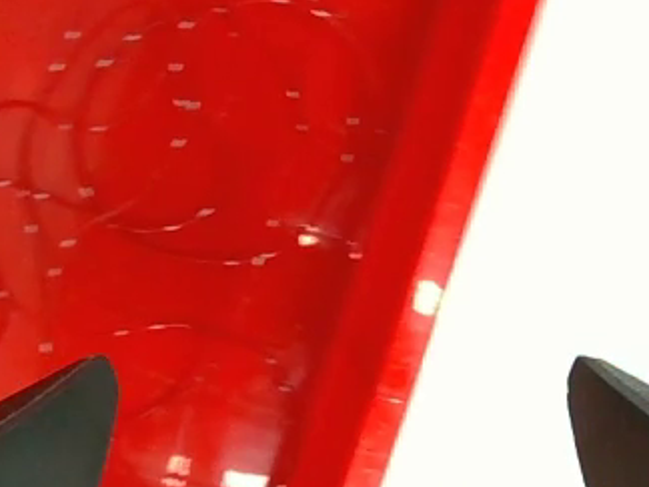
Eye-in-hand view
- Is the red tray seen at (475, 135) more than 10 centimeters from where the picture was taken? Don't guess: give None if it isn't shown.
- Yes.
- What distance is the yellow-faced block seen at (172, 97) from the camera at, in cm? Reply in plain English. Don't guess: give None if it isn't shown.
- None
